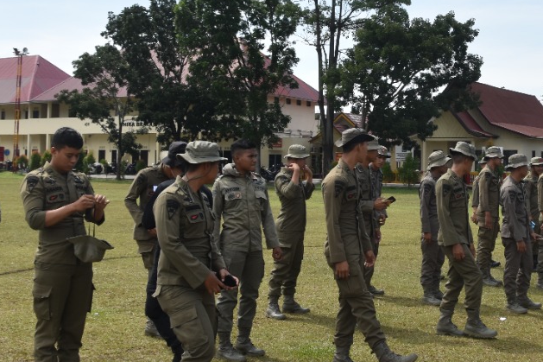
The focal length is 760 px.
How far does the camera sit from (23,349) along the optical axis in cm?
756

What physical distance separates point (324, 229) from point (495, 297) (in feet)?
32.8

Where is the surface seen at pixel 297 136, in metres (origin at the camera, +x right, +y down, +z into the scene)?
(2.16, -3.71, 63.07)

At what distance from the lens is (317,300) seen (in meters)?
10.1

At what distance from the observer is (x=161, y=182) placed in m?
7.64

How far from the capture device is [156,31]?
169 feet

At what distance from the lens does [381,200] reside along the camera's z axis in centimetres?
881

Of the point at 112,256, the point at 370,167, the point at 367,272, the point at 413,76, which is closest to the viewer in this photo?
the point at 367,272

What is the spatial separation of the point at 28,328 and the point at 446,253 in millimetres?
4346

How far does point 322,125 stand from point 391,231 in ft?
91.2

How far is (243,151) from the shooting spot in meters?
7.49

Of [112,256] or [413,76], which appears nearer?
[112,256]

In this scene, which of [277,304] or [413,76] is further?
[413,76]

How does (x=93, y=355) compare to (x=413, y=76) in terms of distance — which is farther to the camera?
(x=413, y=76)

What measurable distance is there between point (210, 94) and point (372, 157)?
38337mm

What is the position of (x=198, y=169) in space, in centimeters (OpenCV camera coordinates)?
(-48, -8, 526)

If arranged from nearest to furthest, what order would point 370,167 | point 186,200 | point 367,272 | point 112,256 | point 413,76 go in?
point 186,200 < point 367,272 < point 370,167 < point 112,256 < point 413,76

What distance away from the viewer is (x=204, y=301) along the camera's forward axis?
528 centimetres

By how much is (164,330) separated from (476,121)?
162 feet

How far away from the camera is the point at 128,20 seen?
5090 centimetres

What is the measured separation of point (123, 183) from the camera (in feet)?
158

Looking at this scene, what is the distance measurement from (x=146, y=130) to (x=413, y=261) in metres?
41.3

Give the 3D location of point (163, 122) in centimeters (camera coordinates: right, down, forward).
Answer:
(-681, -380, 4991)
